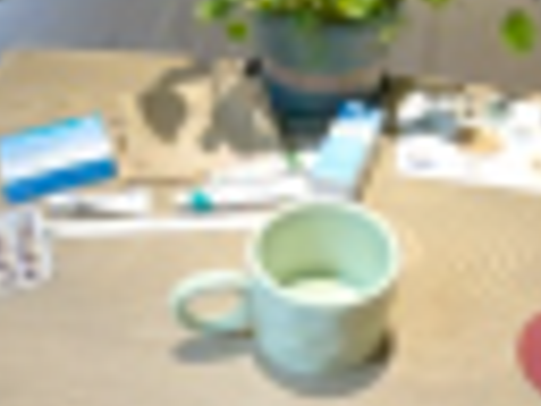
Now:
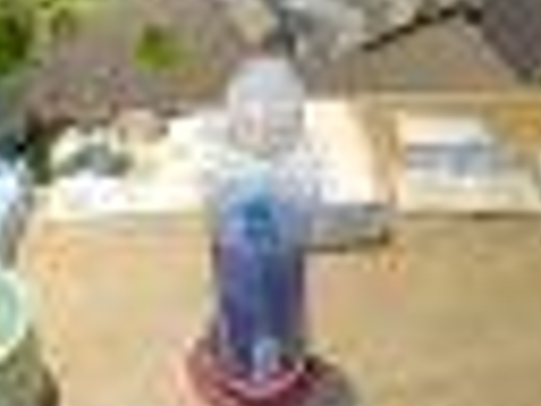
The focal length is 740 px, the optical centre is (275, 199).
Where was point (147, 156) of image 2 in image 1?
[492, 132]
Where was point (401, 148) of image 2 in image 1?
out of view
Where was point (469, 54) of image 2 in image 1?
out of view
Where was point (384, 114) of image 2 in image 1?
out of view
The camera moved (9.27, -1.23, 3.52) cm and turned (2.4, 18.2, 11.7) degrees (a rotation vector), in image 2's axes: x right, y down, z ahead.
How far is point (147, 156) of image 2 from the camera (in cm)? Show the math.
Same point in image 1: (492, 132)
Lens distortion: too large to triangulate
Depth by eye: about 72.5 cm
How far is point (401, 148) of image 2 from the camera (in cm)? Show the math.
Same point in image 1: out of view, so can't triangulate
Depth by eye: about 75.1 cm
